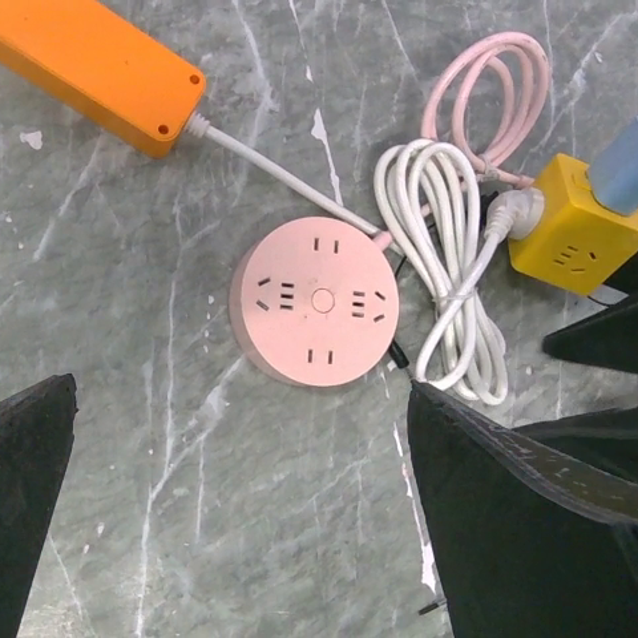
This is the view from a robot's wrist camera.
Query: For an observer opposite the camera and looking at it, does the orange power strip at (59,40) appear to the right of the yellow cube socket at (582,242)?
Result: yes
Query: Which way should I push the yellow cube socket at (582,242) to get it closer to the orange power strip at (59,40): left or right, from the camera's view?
Result: left
